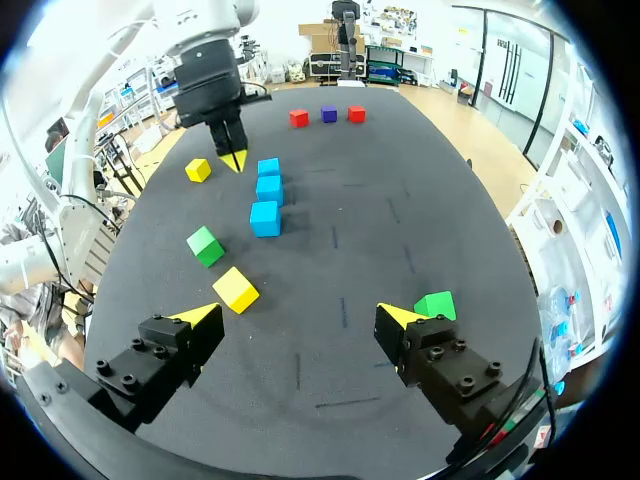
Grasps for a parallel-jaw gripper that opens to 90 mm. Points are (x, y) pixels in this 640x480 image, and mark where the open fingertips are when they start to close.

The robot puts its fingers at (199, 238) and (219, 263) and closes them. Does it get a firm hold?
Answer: Yes

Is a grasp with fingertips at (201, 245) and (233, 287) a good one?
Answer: No

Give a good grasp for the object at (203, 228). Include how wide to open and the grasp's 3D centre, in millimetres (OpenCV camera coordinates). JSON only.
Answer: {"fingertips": [[189, 257], [230, 244]], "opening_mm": 58, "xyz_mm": [-117, 23, 236]}

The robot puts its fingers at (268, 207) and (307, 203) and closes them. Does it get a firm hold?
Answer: No

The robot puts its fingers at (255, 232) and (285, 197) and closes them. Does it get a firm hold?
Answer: No

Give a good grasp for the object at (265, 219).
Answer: [[247, 224], [289, 222]]

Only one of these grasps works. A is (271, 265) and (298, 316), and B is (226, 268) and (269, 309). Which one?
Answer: B

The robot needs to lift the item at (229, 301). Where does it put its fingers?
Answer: [[208, 313], [272, 272]]

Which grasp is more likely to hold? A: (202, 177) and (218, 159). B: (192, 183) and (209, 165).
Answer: B

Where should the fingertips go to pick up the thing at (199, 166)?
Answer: [[180, 186], [220, 161]]

